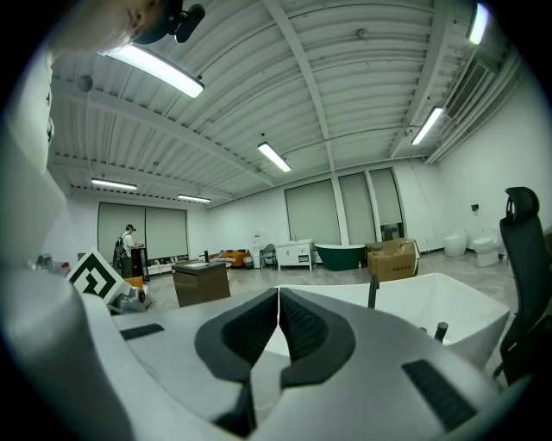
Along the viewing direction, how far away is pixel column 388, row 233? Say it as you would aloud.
two hundred ninety-six centimetres

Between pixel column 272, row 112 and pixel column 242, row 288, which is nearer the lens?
pixel column 272, row 112

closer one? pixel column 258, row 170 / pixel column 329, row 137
pixel column 329, row 137

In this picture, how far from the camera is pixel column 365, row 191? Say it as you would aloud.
three hundred twenty-eight centimetres

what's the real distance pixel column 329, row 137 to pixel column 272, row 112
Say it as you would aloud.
one hundred sixteen centimetres

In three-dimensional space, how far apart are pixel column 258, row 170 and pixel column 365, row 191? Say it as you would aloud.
three hundred ten centimetres

